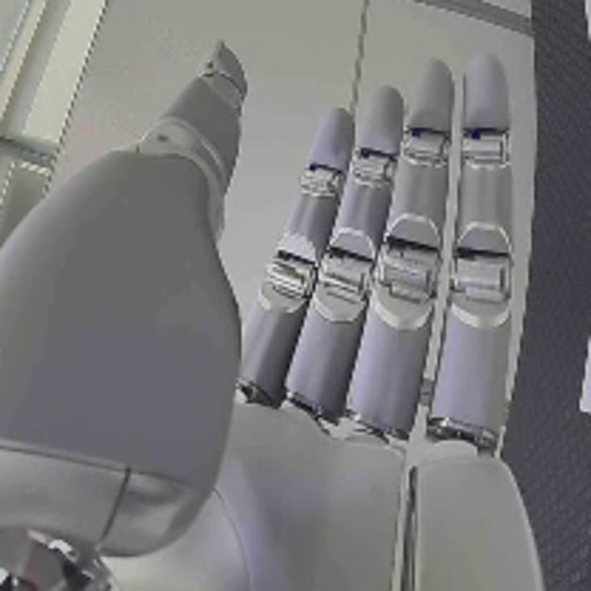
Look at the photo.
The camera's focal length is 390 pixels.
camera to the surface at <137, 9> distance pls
1.001 m
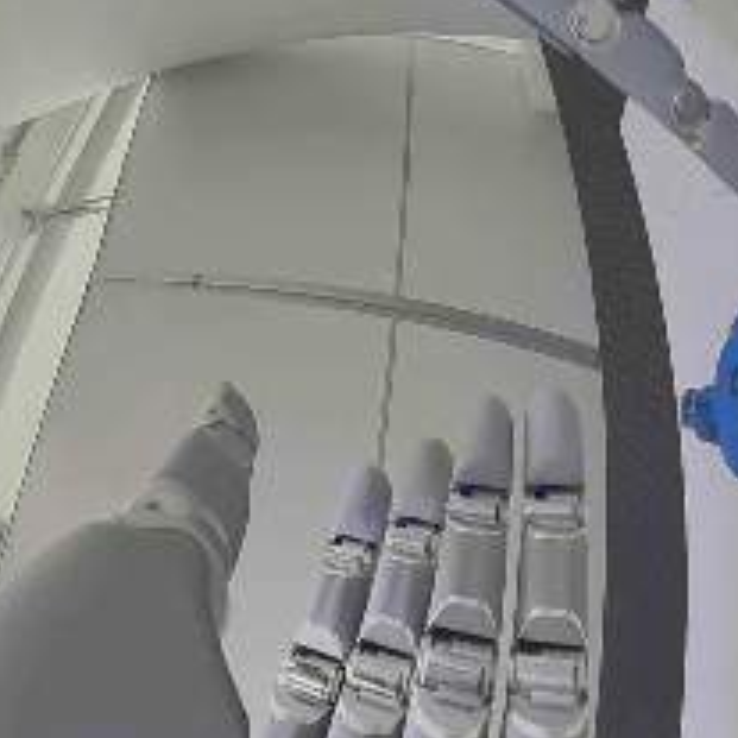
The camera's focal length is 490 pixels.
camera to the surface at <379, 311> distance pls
1.183 m
